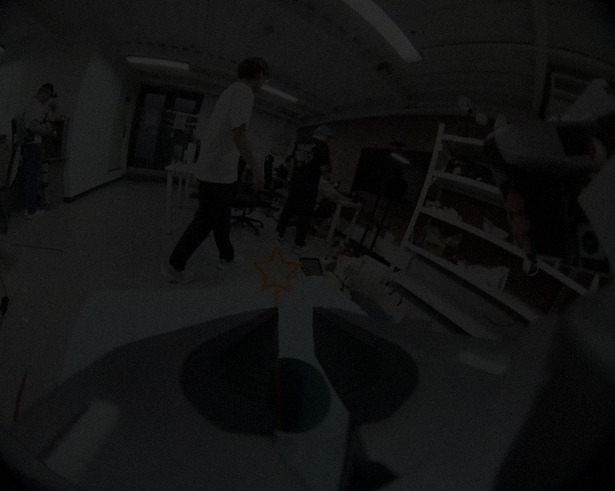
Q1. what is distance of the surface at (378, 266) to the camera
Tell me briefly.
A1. Maybe 2.0 m.

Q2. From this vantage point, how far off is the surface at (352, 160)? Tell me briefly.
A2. 3.1 m from the camera.

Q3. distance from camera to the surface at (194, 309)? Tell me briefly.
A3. 0.3 m.

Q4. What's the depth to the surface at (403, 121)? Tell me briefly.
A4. About 2.2 m.

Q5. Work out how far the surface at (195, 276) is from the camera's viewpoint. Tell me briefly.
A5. About 1.2 m.

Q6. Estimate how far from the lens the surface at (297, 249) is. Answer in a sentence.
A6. It's roughly 2.2 m from the lens.

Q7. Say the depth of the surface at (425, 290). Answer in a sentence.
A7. I'd estimate 1.7 m.

